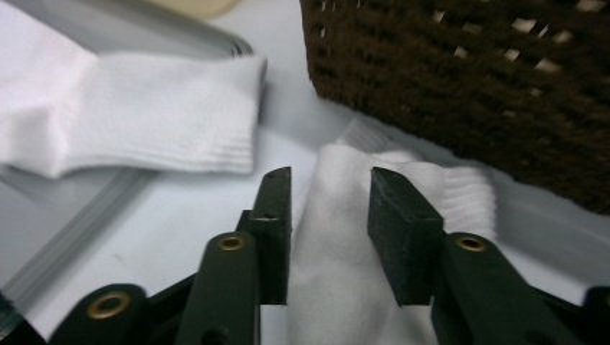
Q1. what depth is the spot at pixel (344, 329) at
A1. I'd estimate 0.101 metres.

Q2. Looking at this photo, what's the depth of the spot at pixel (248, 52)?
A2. About 0.192 metres from the camera.

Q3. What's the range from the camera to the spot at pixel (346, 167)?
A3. It's about 0.114 metres away.

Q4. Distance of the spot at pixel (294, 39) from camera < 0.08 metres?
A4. No.

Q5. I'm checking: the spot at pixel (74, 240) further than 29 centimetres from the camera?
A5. No.

